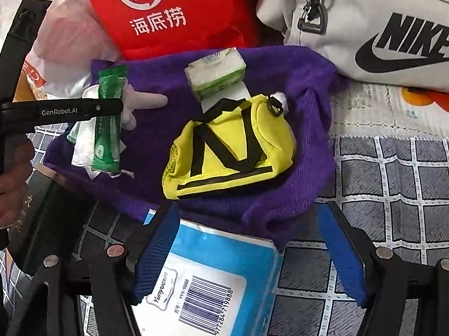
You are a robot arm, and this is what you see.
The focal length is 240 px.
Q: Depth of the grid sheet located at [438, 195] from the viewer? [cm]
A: 16.1 centimetres
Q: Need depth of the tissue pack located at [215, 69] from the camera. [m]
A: 0.211 metres
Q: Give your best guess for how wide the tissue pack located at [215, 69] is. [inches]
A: 1.4 inches
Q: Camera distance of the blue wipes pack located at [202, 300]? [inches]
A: 4.2 inches
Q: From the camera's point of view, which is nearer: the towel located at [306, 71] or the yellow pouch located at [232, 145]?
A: the yellow pouch
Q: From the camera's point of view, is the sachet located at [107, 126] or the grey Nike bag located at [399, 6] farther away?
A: the sachet
